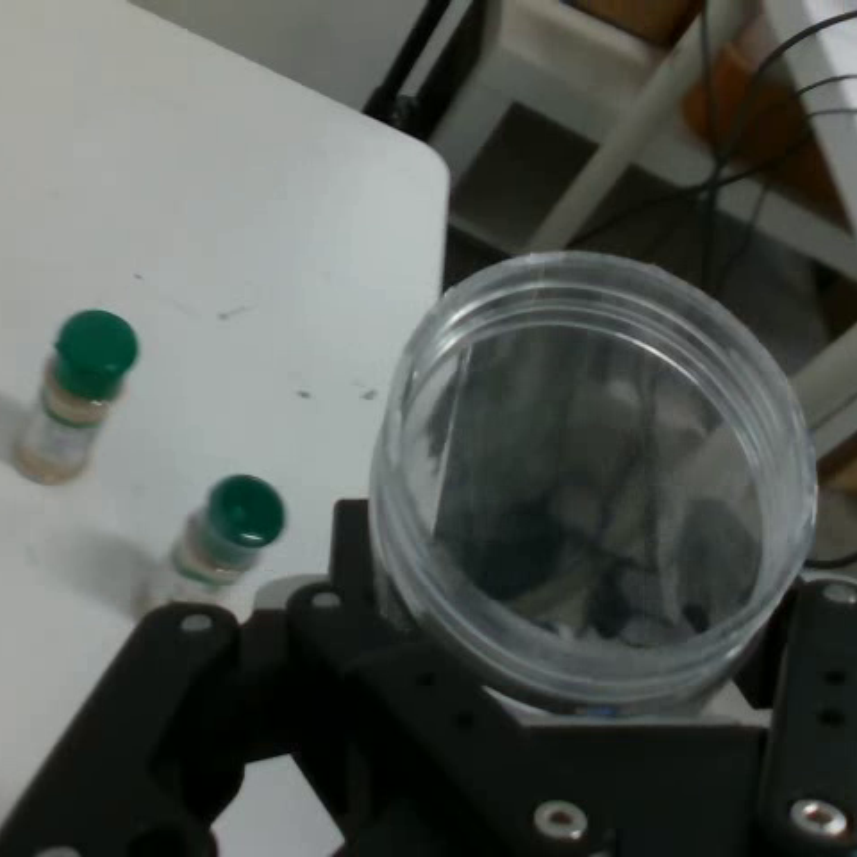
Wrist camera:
Q1. Could you tell me whether the jar at pixel (95, 349) would fit into a gap 60 mm wide? Return a boolean.
A1. true

